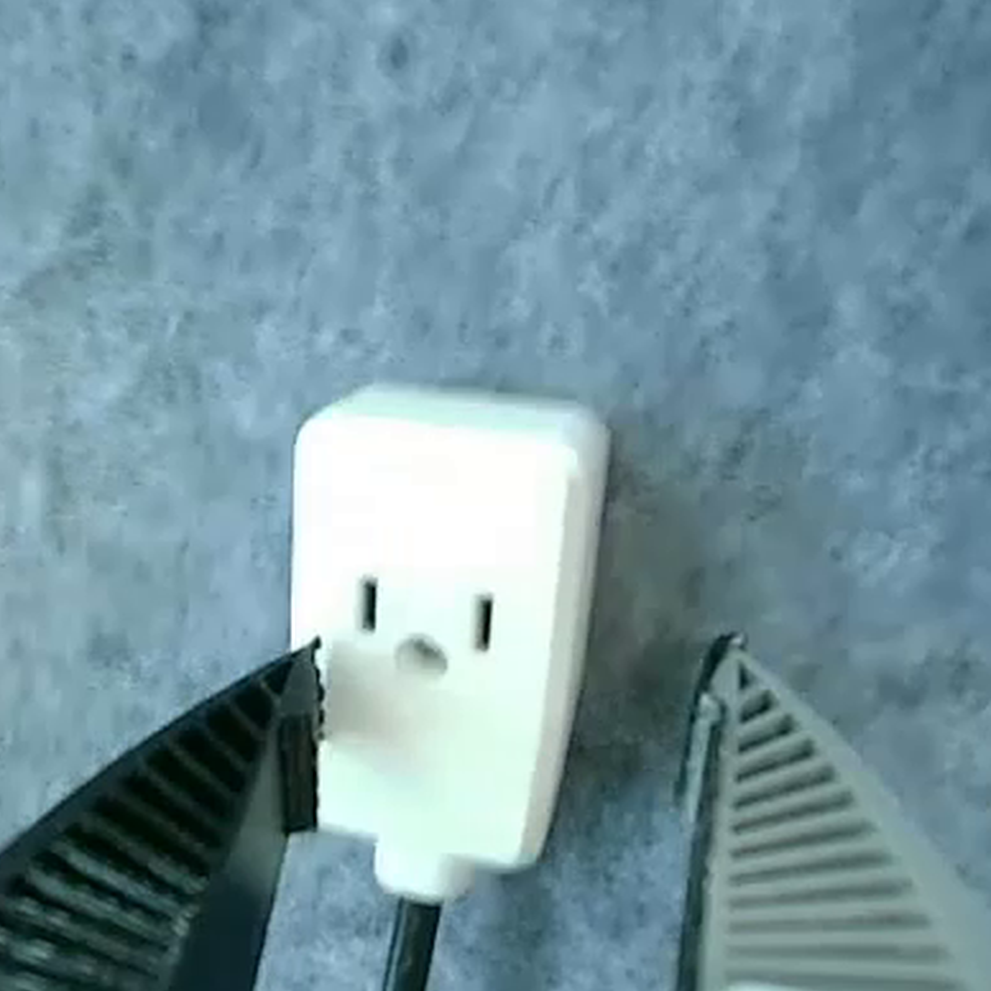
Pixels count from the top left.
the plug at (443, 501) est. width: 3.1cm
object length the plug at (443, 501): 5.6cm
the plug at (443, 501) distance to camera: 11.6cm
